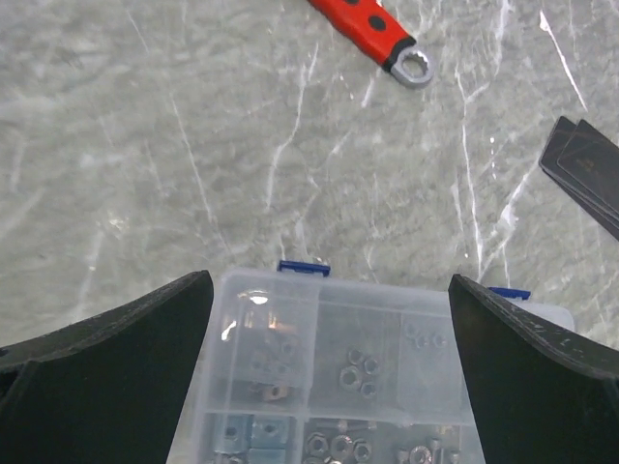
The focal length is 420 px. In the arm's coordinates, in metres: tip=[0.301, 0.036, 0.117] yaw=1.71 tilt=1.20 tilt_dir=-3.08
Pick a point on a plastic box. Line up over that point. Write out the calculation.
Plastic box: pixel (291, 318)
Spot straight below the gripper: (306, 308)
Error right in the image ≈ -0.007 m
Error up in the image ≈ -0.005 m
Image right, in the arm's axes = (cos(yaw), sin(yaw)) = (cos(1.71), sin(1.71)) = (-0.139, 0.990)
Image up, in the arm's axes = (-sin(yaw), cos(yaw)) = (-0.990, -0.139)
Move = error right · image right + error up · image up = -0.007 · (-0.139, 0.990) + (-0.005) · (-0.990, -0.139) = (0.006, -0.006) m
New position = tip + move = (0.301, 0.036) + (0.006, -0.006) = (0.307, 0.030) m
Distance to move = √(0.006² + (-0.006)²) = 0.008 m
Already lined up (within 0.02 m)? 0.008 < 0.02, so yes
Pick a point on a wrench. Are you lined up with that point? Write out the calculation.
Wrench: pixel (360, 18)
Spot straight below the gripper: (306, 308)
Error right in the image ≈ 0.031 m
Error up in the image ≈ 0.210 m
Image right, in the arm's axes = (cos(yaw), sin(yaw)) = (cos(1.71), sin(1.71)) = (-0.139, 0.990)
Image up, in the arm's axes = (-sin(yaw), cos(yaw)) = (-0.990, -0.139)
Move = error right · image right + error up · image up = 0.031 · (-0.139, 0.990) + 0.210 · (-0.990, -0.139) = (-0.212, 0.001) m
New position = tip + move = (0.301, 0.036) + (-0.212, 0.001) = (0.089, 0.037) m
Distance to move = √((-0.212)² + 0.001²) = 0.212 m
Lined up (within 0.02 m)? 0.212 ≥ 0.02, so no
